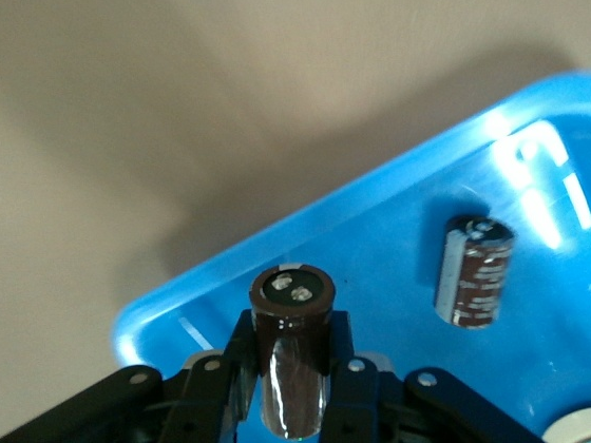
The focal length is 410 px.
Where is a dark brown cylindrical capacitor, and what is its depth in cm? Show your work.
Location: (291, 294)
Endpoints: (259, 351), (327, 351)
Span in the image = 327 - 259 = 68 px
Physical span ≈ 2.3 cm
Depth = focal length × physical span / span in the image = 410 × 2.3 / 68 = 13.9 cm
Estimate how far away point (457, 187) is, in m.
0.192
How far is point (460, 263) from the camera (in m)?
0.178
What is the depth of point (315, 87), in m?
0.178
